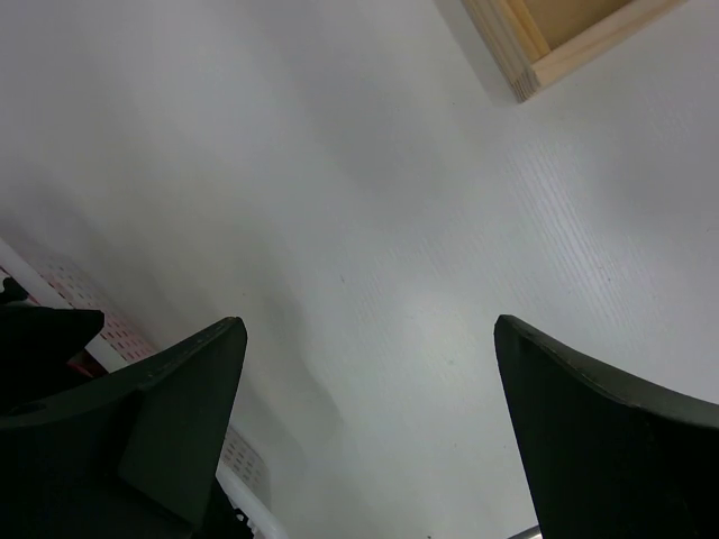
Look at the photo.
* **tool tip to the white basket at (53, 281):** 27.6 cm
